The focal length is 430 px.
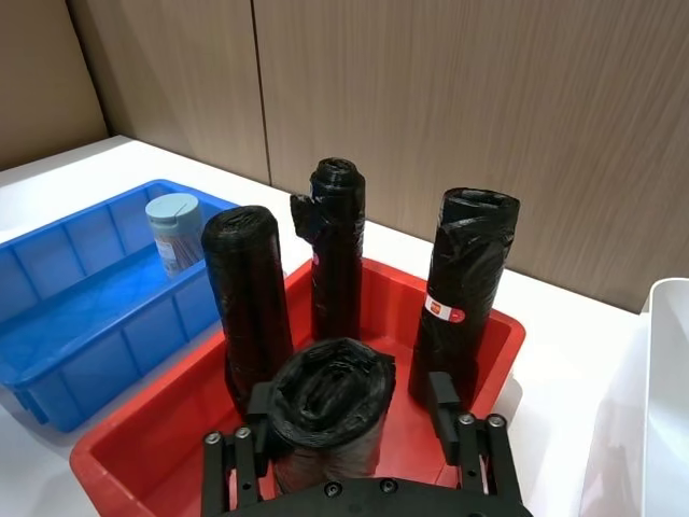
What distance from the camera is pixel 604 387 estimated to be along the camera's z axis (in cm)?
34.1

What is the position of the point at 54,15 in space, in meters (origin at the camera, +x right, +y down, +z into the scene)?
(-0.445, -0.377, 0.650)

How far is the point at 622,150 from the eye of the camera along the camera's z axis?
1.162 feet

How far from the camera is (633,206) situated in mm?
371

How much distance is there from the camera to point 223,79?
1.875 feet

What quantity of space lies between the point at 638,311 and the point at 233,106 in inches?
21.45

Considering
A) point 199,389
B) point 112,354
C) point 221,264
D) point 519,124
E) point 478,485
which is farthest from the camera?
point 519,124

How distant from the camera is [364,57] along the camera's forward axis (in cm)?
44.5

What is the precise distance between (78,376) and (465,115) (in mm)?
396

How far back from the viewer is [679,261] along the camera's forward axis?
371 mm

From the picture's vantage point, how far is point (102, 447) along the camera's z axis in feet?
0.744

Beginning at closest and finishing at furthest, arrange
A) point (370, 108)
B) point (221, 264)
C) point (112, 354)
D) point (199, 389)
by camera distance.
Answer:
point (221, 264) → point (199, 389) → point (112, 354) → point (370, 108)

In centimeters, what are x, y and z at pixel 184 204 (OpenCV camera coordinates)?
(-15.1, -5.3, 40.6)

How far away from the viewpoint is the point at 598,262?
0.412m

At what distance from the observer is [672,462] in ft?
0.965

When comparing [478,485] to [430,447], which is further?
[430,447]

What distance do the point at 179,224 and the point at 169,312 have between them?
0.093m

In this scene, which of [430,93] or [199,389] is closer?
[199,389]

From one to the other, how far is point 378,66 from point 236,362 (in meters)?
0.336

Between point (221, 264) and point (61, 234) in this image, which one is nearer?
point (221, 264)

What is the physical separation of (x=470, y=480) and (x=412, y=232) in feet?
1.365

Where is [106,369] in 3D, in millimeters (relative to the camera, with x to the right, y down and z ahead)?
(-173, 81, 307)

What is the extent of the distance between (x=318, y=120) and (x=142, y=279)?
0.274 meters
